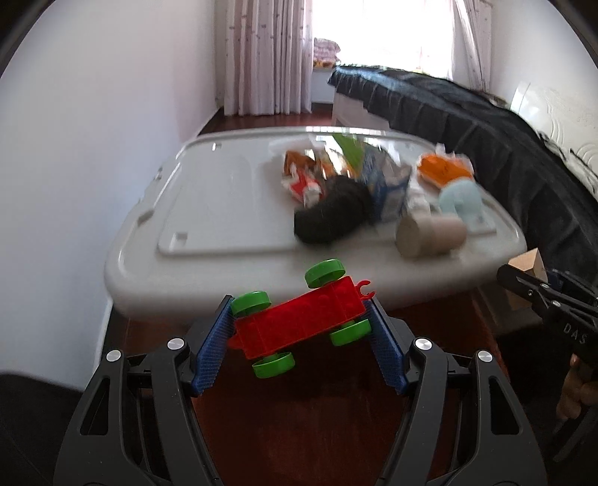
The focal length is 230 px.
**Question:** How do the spot at (357, 90) and the spot at (306, 290) compare, which is closer to the camera? Return JSON.
**Answer:** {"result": "spot at (306, 290)"}

**Question:** What's the distance from my viewpoint to the spot at (459, 116), in mm? Return JSON.
**Answer:** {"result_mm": 417}

**Question:** Which is nearer to the camera, would you say: the spot at (166, 129) or the spot at (209, 136)? Return JSON.
**Answer:** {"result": "spot at (209, 136)"}

**Question:** the depth at the spot at (447, 316), in mm? Return JSON.
**Answer:** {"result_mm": 287}

**Question:** Give me the depth of the spot at (328, 64). Answer in mm. Return JSON.
**Answer:** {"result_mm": 1695}

**Question:** Give an estimate of the distance between the spot at (357, 90) and the spot at (209, 136). Answer in mm. Return JSON.
**Answer:** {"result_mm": 853}

